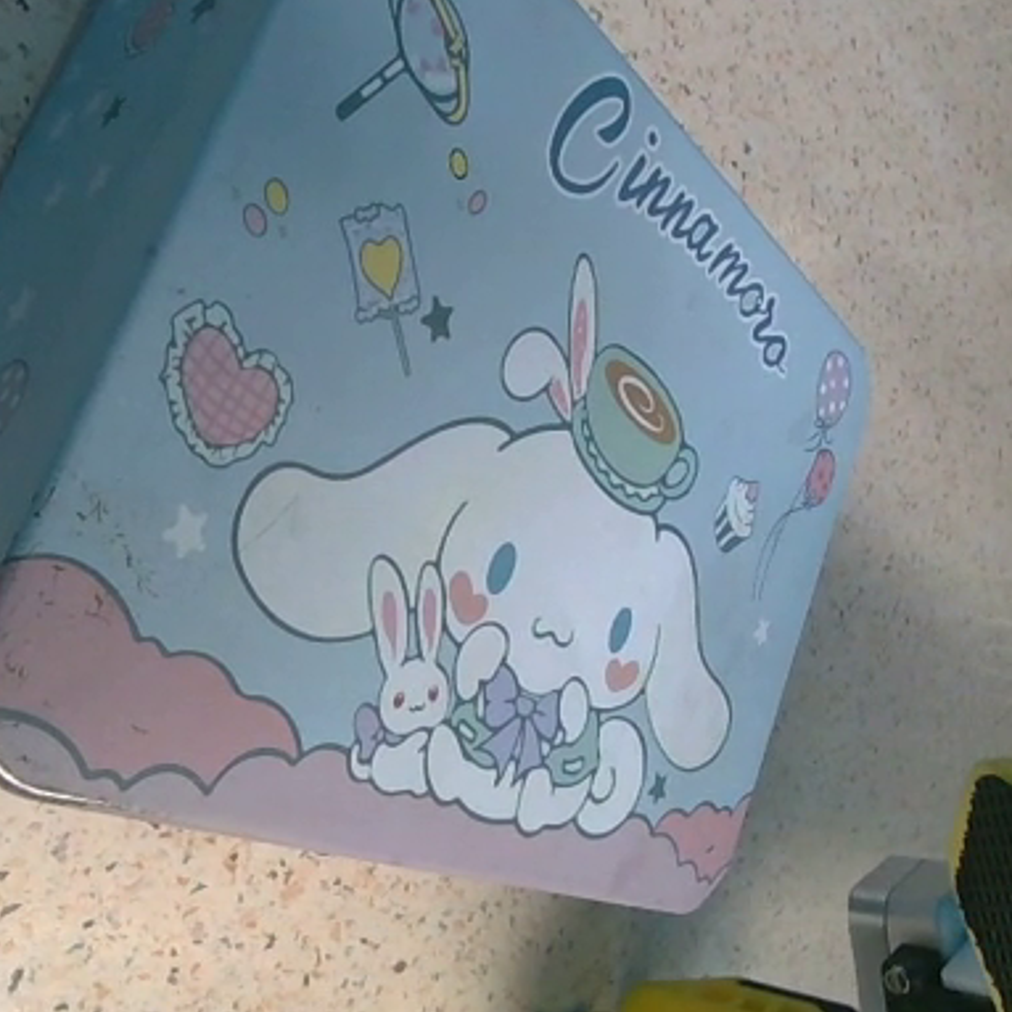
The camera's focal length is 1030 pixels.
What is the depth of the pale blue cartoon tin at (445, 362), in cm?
14.9
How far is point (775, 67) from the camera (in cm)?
33.8
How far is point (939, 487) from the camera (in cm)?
47.2
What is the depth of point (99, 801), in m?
0.115
